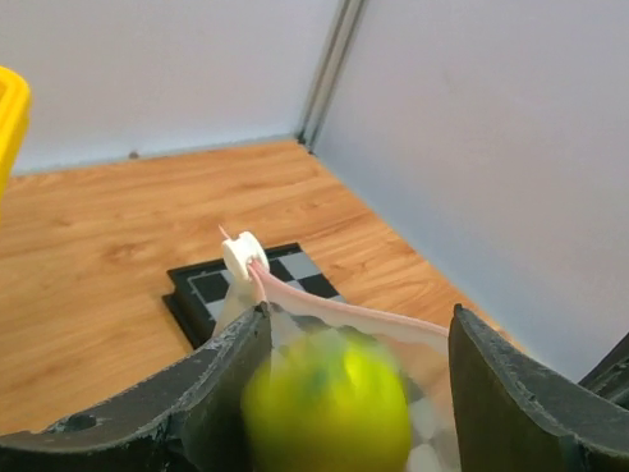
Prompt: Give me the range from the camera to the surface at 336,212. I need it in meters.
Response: I'd estimate 0.783 meters.

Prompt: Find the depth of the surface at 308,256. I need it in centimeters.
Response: About 62.9 centimeters.

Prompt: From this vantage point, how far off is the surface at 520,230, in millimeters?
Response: Its depth is about 725 millimeters.

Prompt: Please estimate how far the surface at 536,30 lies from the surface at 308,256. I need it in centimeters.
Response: Somewhere around 38.8 centimeters.

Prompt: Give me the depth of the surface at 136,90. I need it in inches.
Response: I'd say 27.5 inches.

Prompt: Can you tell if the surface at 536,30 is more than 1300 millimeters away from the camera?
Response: nope

